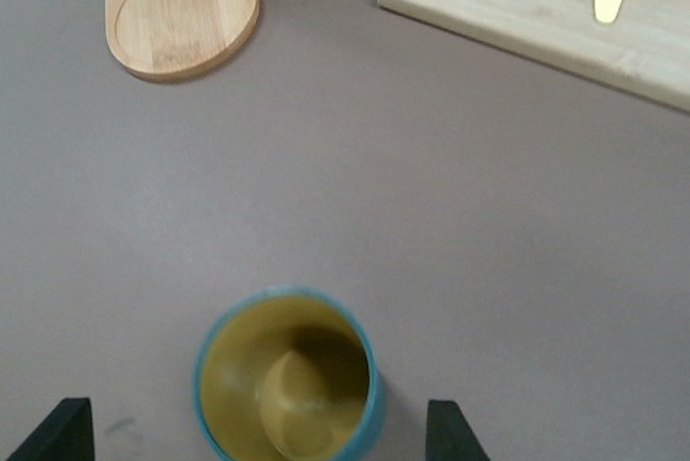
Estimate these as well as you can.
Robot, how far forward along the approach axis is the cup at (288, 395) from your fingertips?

6.4 inches.

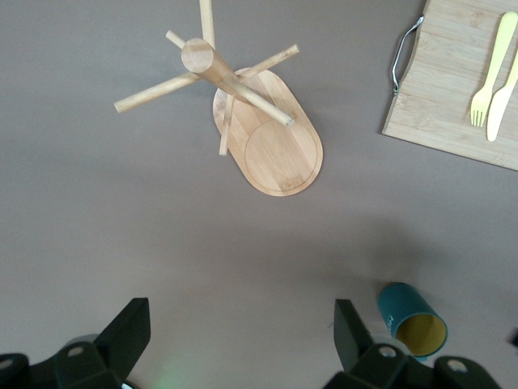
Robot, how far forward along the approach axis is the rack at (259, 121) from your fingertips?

14.1 inches.

